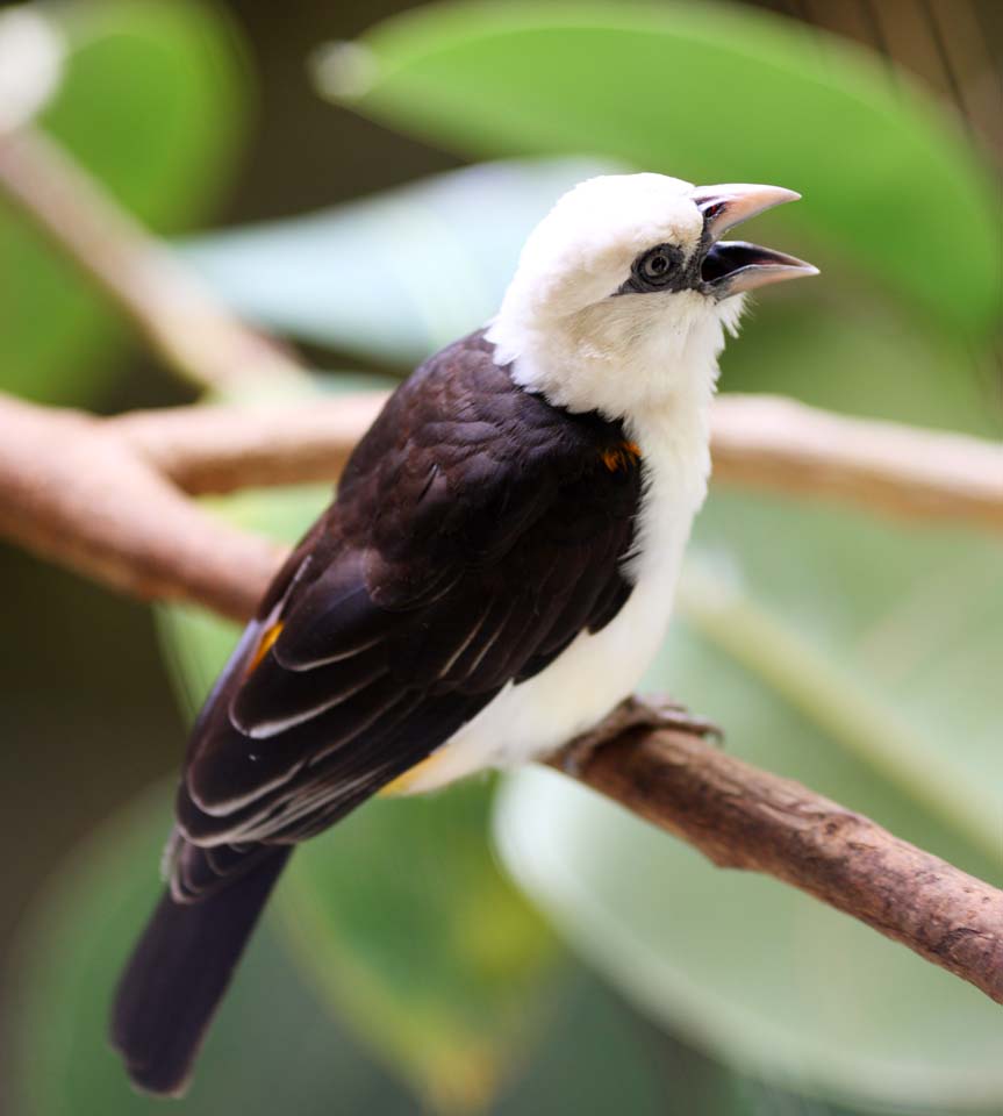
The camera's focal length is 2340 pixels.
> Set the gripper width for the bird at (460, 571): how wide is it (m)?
0.058 meters.
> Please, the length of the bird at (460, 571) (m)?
0.175 meters.
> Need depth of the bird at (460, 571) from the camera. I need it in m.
0.381 meters.
